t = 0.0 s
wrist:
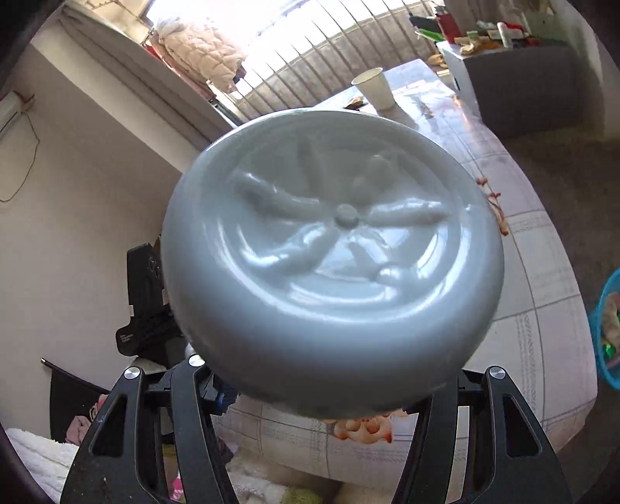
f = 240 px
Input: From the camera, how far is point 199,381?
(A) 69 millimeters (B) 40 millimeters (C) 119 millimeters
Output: A
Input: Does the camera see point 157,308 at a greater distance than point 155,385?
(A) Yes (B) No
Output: A
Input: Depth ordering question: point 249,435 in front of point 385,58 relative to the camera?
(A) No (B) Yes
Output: B
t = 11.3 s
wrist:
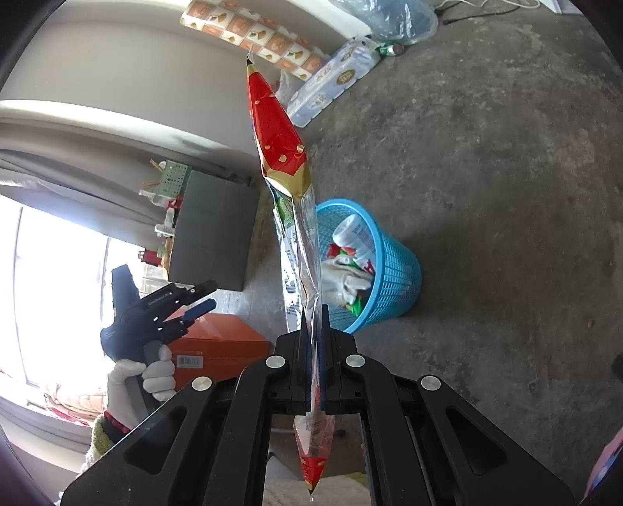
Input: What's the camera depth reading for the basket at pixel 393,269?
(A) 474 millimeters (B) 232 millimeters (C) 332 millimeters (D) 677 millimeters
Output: C
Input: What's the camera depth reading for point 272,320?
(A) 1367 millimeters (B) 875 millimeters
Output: B
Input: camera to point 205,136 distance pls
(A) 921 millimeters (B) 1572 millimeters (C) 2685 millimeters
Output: A
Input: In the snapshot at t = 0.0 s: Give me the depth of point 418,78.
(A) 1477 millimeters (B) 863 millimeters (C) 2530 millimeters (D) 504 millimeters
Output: D
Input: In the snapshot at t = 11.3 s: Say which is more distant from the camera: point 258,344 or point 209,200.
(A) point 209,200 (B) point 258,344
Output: A
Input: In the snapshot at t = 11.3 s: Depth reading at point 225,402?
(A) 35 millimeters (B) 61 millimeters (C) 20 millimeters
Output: B
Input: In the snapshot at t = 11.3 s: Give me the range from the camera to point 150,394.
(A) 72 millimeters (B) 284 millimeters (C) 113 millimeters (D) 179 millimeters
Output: D
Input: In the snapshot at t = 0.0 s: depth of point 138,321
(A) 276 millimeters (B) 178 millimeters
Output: B
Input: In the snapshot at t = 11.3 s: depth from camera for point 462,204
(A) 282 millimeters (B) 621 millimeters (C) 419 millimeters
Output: C
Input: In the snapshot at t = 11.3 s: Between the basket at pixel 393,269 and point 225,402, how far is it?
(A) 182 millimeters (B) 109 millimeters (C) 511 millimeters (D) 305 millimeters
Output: D
